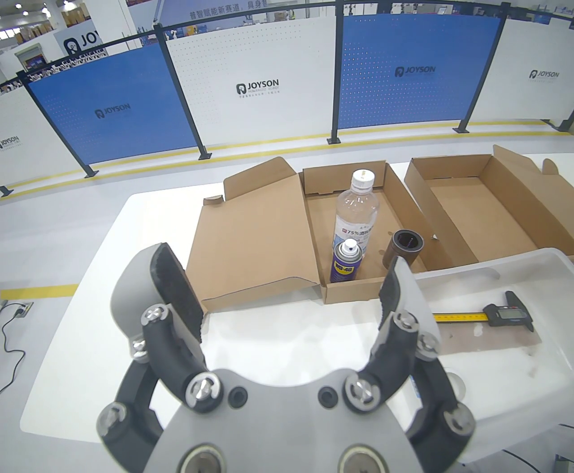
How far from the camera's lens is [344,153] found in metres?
2.191

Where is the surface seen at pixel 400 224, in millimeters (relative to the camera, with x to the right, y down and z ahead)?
(261, -48, 470)

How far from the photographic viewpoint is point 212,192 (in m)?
0.616

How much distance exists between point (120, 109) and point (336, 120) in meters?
2.232

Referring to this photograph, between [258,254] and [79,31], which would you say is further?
[79,31]

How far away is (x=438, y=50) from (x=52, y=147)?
4255mm

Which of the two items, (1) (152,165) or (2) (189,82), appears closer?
(2) (189,82)

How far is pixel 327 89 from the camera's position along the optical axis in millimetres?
2055

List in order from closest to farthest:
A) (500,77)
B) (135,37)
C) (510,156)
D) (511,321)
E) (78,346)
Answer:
(511,321) < (78,346) < (510,156) < (135,37) < (500,77)

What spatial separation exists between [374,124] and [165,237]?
2605 mm

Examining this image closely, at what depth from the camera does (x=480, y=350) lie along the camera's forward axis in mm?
305

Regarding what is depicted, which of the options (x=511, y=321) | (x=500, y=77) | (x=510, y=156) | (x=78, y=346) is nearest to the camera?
(x=511, y=321)

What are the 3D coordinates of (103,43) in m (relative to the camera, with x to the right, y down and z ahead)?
(-1.556, -1.761, 1.664)

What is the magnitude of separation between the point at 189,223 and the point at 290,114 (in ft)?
7.098

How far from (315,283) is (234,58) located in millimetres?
2332

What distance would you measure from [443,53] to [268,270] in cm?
275.3

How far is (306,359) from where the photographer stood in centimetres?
32.8

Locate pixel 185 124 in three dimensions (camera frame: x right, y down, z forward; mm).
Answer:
(-1038, -1294, 2239)

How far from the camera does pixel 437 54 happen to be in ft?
5.926

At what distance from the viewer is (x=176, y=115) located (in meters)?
2.156

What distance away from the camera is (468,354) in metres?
0.304

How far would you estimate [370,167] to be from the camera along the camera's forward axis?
0.518 m
